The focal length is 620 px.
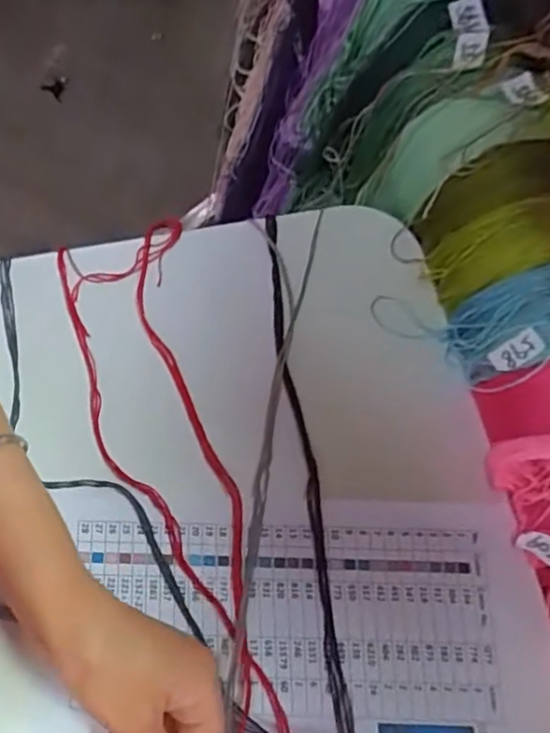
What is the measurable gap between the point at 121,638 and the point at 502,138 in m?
0.398

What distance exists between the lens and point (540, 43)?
49.9cm

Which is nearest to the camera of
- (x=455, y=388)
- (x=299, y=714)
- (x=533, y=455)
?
(x=299, y=714)

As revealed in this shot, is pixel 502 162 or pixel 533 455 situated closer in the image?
pixel 533 455

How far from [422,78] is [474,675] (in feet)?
1.326

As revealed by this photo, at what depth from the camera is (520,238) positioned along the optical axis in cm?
45.6

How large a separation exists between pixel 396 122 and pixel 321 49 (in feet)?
0.474

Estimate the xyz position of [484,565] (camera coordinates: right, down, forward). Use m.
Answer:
(0.125, 0.134, 0.416)

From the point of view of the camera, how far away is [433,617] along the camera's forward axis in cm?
39.5

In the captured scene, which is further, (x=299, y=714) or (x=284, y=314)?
(x=284, y=314)

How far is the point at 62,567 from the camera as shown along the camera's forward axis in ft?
0.884

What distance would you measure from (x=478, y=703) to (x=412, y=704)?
40 millimetres

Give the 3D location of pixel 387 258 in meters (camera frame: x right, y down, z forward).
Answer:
(0.070, -0.066, 0.505)

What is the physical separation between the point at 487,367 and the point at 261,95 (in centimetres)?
52.1

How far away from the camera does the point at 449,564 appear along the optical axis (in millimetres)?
412

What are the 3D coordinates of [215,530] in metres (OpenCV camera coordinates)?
(-0.041, 0.111, 0.387)

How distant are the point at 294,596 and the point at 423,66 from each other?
0.376 metres

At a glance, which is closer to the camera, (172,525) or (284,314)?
(172,525)

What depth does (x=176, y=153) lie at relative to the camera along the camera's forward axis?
5.873 feet

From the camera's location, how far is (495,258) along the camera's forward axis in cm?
46.1

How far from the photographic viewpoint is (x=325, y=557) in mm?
397

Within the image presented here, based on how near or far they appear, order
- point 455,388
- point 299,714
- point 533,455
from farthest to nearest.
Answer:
1. point 455,388
2. point 533,455
3. point 299,714

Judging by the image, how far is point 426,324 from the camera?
1.593 ft
